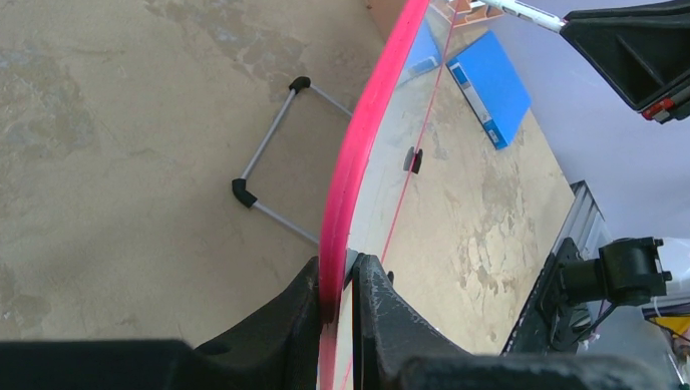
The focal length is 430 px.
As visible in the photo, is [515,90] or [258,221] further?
[515,90]

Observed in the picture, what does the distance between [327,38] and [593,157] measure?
2.025ft

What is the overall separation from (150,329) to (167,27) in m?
0.237

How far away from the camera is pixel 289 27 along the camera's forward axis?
45.1 cm

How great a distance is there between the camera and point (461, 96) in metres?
0.649

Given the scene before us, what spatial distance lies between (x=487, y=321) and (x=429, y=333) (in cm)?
48.7

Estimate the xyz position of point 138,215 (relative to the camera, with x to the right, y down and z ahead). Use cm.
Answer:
(-14.1, 1.4, 30.3)

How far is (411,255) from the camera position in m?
0.470

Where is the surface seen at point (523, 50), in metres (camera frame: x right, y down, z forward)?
(0.345, -0.280, 0.813)

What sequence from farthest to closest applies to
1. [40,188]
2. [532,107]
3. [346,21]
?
[532,107] → [346,21] → [40,188]

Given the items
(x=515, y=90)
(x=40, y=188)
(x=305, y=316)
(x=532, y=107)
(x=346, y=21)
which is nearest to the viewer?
(x=305, y=316)

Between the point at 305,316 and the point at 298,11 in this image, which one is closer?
the point at 305,316

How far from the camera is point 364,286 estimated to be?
11.5cm

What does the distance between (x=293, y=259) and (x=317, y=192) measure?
0.071 meters

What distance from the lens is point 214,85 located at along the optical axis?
37.2 cm

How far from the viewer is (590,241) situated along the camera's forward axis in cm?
79.6

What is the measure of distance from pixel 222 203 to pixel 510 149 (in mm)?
524

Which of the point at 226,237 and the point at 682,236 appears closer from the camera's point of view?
the point at 226,237

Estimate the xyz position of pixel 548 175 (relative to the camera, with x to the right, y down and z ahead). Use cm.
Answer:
(37.4, -3.5, 77.2)

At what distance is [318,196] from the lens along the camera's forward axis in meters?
0.410

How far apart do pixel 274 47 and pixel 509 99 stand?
1.510 ft

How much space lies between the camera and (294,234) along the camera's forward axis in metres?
0.381

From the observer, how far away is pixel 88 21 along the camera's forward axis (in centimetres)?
31.9
